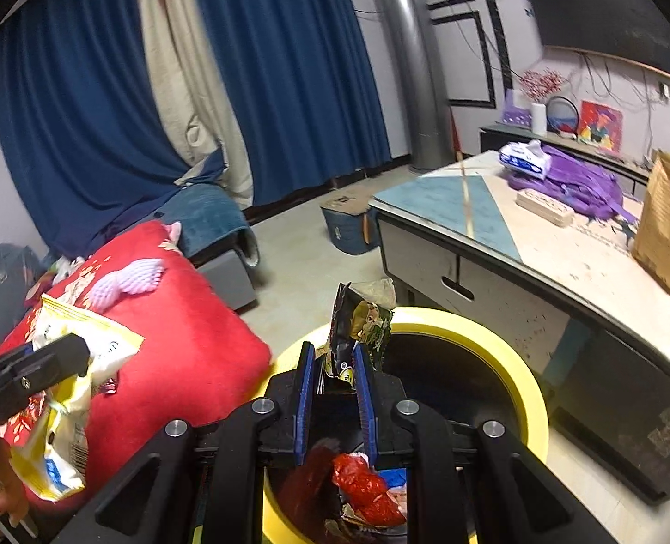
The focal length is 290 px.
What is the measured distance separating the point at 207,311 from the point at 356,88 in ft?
6.688

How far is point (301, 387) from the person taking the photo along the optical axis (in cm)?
8.8

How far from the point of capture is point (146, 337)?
25.3 cm

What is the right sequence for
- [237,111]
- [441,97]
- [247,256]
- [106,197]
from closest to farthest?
1. [247,256]
2. [106,197]
3. [237,111]
4. [441,97]

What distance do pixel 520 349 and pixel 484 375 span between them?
0.390m

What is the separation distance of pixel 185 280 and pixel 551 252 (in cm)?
63.6

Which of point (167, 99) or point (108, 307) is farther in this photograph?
point (167, 99)

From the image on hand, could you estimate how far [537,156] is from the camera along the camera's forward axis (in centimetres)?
61.4

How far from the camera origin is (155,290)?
325mm

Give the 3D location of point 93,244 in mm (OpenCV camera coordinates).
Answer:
(-1326, -167, 1133)

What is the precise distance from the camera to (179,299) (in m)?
0.302

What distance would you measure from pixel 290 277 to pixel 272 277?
102mm

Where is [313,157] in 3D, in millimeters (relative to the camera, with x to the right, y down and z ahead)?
(-155, -828, 1935)

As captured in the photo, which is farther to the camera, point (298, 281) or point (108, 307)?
point (298, 281)

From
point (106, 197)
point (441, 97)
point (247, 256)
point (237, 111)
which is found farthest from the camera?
point (441, 97)

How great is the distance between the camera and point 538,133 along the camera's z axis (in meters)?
1.205

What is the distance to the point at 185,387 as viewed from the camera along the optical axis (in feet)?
0.660

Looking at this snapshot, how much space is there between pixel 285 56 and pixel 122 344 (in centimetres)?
205.6

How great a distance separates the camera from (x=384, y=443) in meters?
0.064

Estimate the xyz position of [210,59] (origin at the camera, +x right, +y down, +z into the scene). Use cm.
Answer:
(-78.4, -135.2, 128.6)

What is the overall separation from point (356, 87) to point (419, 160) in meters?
0.778

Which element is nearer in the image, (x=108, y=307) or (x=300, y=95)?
(x=108, y=307)

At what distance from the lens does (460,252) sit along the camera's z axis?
0.573 meters
